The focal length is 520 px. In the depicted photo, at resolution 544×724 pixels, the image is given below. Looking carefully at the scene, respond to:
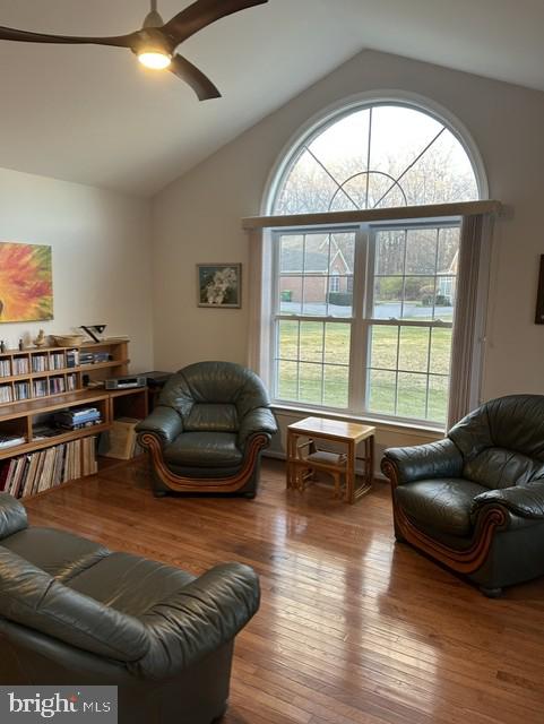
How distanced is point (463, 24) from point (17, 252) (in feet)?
11.9

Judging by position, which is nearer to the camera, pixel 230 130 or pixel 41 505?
pixel 41 505

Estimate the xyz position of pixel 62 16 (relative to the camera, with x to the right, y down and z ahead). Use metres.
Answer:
(-1.18, -1.94, 2.90)

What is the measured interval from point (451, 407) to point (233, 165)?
3.08 meters

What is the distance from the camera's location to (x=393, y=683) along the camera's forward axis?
2217mm

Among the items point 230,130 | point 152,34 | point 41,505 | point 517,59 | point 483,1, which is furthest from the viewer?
point 230,130

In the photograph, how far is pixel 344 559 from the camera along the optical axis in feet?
10.7

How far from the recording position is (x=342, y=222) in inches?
176

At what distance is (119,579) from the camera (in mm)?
2201

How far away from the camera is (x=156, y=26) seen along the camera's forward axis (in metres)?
2.05

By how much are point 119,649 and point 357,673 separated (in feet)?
4.19

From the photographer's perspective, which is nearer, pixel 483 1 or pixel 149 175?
pixel 483 1

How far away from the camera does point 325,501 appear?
4.13 m

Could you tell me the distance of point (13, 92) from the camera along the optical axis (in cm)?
338

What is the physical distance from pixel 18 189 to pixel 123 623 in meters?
3.93

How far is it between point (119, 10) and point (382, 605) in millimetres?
3669

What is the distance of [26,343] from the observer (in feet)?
14.6

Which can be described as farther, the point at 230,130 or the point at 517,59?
the point at 230,130

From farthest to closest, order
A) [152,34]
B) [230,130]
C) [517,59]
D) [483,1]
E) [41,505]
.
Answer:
[230,130] > [41,505] > [517,59] > [483,1] > [152,34]

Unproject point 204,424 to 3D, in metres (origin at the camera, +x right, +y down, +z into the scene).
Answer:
(-0.60, 0.55, 4.55)

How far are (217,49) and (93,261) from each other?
2322 mm

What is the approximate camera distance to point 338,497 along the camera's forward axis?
420 cm

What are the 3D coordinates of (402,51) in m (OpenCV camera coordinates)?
(1.01, -2.42, 4.02)
